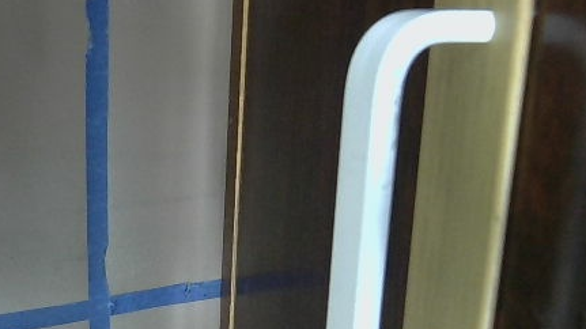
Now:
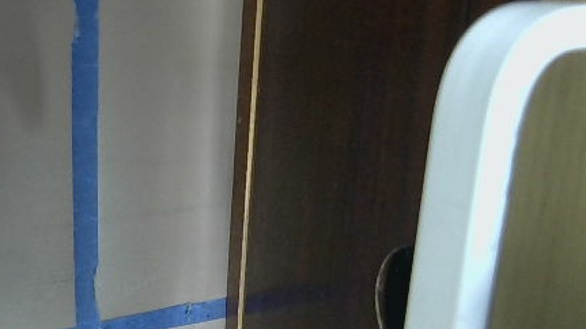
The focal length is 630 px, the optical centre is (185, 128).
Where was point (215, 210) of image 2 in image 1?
[210, 200]
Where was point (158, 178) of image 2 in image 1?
[160, 171]
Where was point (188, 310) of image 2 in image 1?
[187, 289]
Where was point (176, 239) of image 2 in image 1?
[176, 225]
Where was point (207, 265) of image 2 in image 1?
[203, 249]
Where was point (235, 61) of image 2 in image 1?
[226, 70]
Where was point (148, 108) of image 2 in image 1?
[151, 110]
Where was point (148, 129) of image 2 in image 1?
[151, 128]
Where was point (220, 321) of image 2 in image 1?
[216, 300]
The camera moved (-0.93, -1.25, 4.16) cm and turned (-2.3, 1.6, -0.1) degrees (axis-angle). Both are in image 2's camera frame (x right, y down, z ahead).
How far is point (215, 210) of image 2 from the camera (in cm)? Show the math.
In image 1: (210, 200)
Lens distortion: small
Without the rotation = (210, 200) rotated by (2.3, -1.6, 0.1) degrees = (192, 174)
Shift in y = 174 - 210 = -36 px
Pixels from centre = 174 - 128 = 46 px
Depth = (focal length · move down - pixels from centre · move ahead) / shift = (630 · (-1.25) - 46 · 4.16) / (-36) = (-787.5 - 191.36) / (-36) = -978.86 / (-36) = 27.2 cm
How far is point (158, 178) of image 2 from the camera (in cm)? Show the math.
In image 1: (160, 171)
Lens distortion: small
Without the rotation = (160, 171) rotated by (2.3, -1.6, 0.1) degrees = (142, 146)
Shift in y = 146 - 178 = -32 px
Pixels from centre = 146 - 128 = 18 px
Depth = (focal length · move down - pixels from centre · move ahead) / shift = (630 · (-1.25) - 18 · 4.16) / (-32) = (-787.5 - 74.88) / (-32) = -862.38 / (-32) = 26.9 cm
